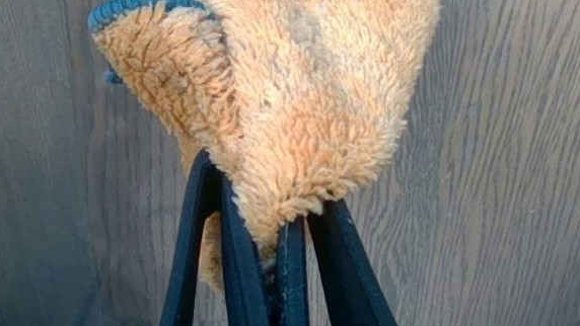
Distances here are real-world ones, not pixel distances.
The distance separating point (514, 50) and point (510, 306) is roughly 8 inches.
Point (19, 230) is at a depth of 18 inches.
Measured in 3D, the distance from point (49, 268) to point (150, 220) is 4 inches.
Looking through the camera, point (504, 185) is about 19 inches away.
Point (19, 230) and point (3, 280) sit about 2 inches from each other.
